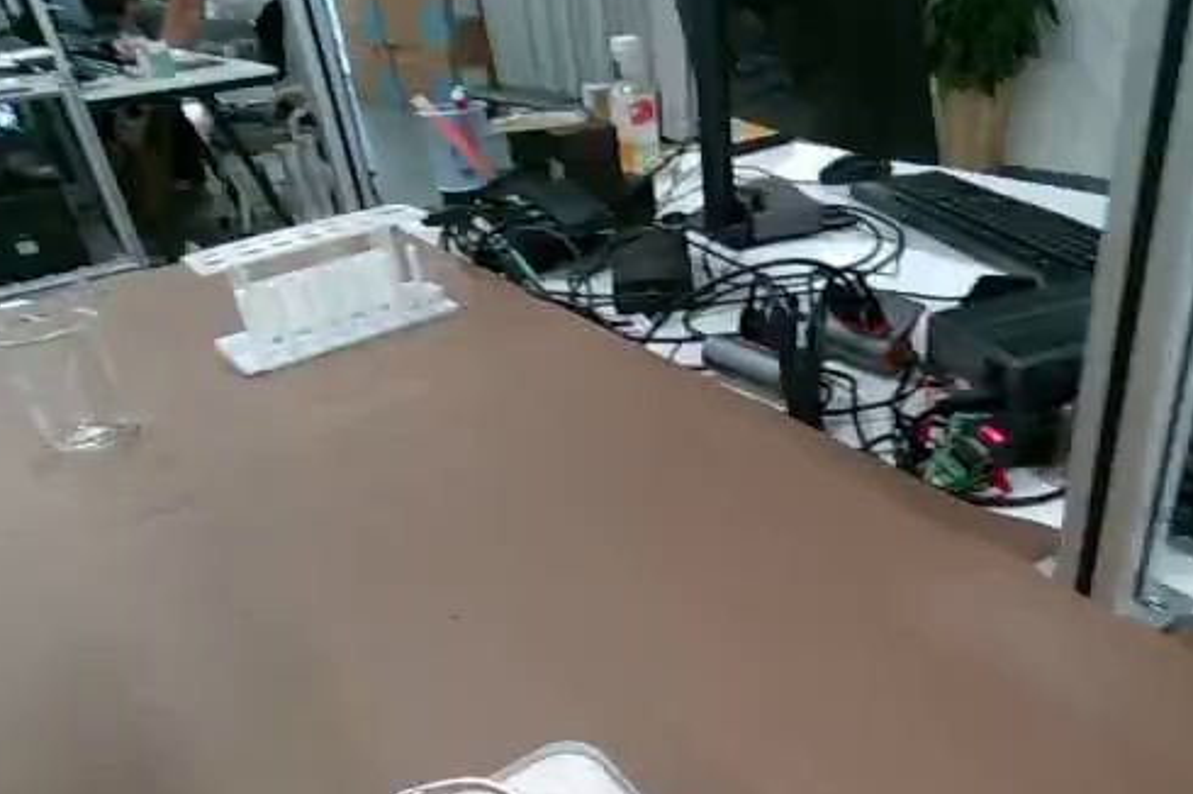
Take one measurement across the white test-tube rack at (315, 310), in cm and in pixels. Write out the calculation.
Physical size: about 8.6 cm
Opposite edges: (315, 259), (343, 347)
Size in the image = sqrt((343 - 315)^2 + (347 - 259)^2) = 92 px
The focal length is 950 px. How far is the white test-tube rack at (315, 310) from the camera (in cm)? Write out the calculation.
Distance = focal length * physical size / size in the image = 950 * 8.6 / 92 = 88.8 cm
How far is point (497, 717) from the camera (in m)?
0.462
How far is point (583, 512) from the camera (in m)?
0.618
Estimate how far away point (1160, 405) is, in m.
0.428
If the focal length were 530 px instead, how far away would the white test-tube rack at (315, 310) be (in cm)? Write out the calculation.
Distance = focal length * physical size / size in the image = 530 * 8.6 / 92 = 49.5 cm
